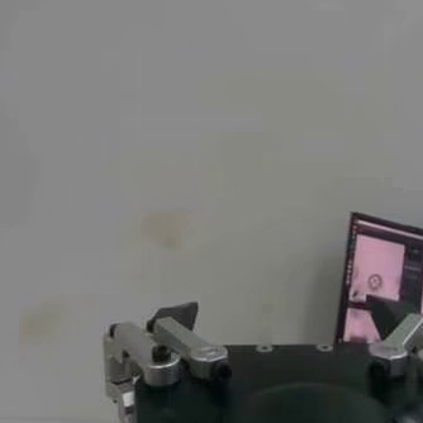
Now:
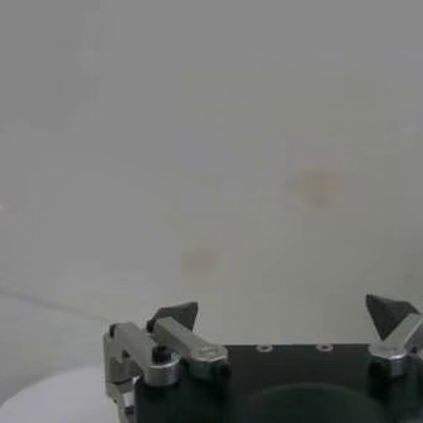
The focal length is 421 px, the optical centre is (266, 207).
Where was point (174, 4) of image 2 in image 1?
out of view
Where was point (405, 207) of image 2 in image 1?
[257, 237]
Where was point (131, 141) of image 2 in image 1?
out of view
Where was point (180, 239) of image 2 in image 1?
[10, 302]
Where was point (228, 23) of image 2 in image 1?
[47, 63]
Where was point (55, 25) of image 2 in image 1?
out of view
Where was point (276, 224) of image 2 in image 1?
[122, 271]
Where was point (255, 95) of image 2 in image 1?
[85, 138]
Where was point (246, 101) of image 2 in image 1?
[75, 145]
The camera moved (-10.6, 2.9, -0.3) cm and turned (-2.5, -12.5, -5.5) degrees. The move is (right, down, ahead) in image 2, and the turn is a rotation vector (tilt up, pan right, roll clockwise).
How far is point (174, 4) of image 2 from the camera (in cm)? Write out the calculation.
Match in image 1: out of view, so can't triangulate
Depth ≈ 69.2 cm
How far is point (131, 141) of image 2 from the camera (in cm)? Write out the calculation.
Match in image 1: out of view, so can't triangulate
Depth ≈ 68.5 cm
